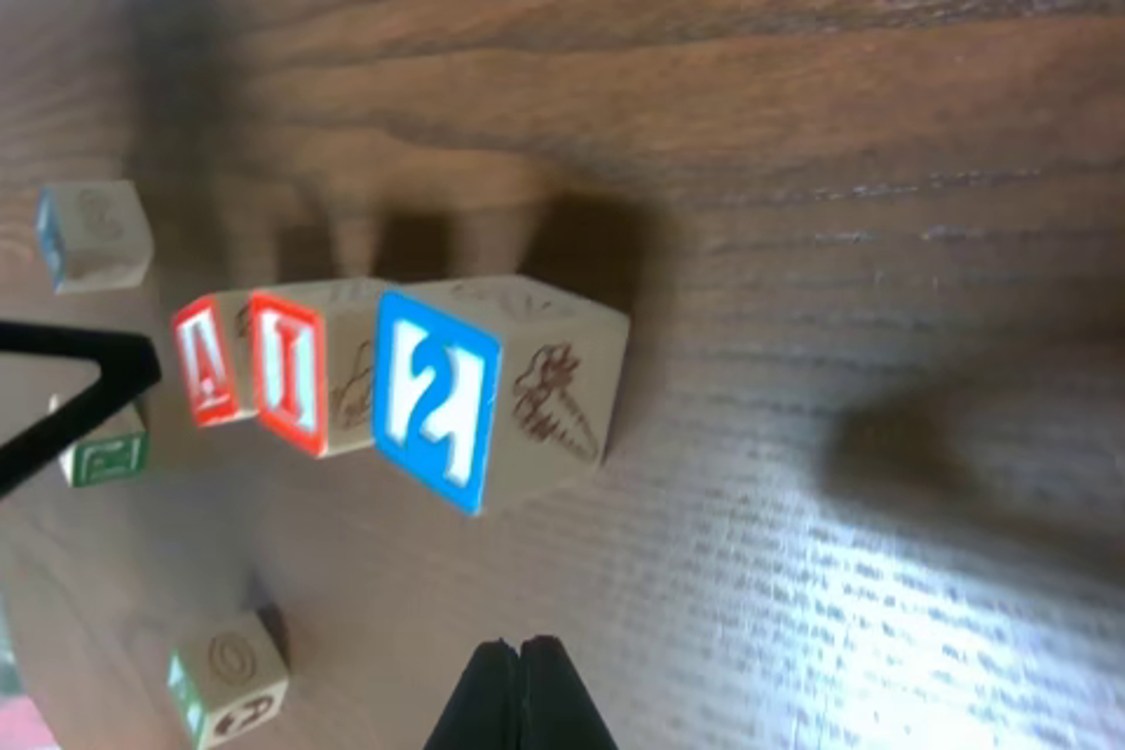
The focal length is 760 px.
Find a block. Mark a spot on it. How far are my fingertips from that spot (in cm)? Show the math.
Where the fingertips would meet: pixel (507, 697), depth ~ 9.5 cm
Block: pixel (498, 348), depth ~ 10.7 cm
Ahead = object depth - fingertip depth = 10.7 - 9.5 = 1.2 cm
Right of the fingertips ~ -0.1 cm
Down from the fingertips ~ -4.5 cm
Distance = sqrt(ahead**2 + right**2 + down**2) = sqrt(1.2**2 + (-0.1)**2 + (-4.5)**2) = 4.7 cm
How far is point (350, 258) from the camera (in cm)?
18.4
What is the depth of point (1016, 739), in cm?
9.4
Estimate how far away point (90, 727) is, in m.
0.579
